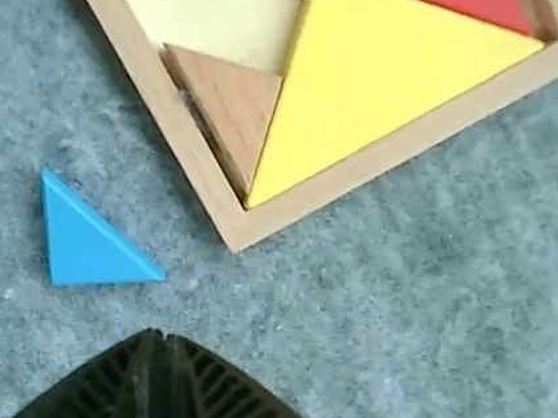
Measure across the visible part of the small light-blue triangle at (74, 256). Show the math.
Actual size ~ 2.5 cm
Endpoints: (52, 283), (107, 220)
Size in pixels = sqrt((107 - 52)**2 + (283 - 220)**2) = 84 px
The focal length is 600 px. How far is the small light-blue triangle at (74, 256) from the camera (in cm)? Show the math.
Distance = focal length * actual size / size in pixels = 600 * 2.5 / 84 = 17.9 cm
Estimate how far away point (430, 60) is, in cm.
16.5
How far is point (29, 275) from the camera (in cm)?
18.5
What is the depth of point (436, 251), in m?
0.188
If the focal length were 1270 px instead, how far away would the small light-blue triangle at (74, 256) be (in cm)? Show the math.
Distance = focal length * actual size / size in pixels = 1270 * 2.5 / 84 = 37.8 cm
